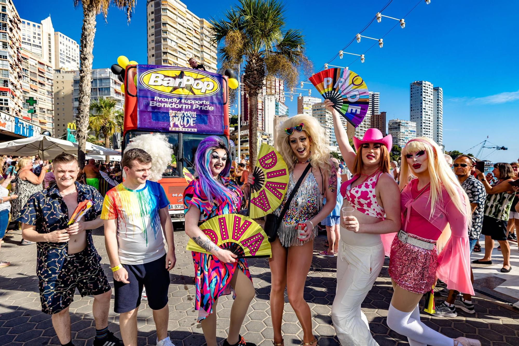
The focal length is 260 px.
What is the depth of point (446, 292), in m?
3.646
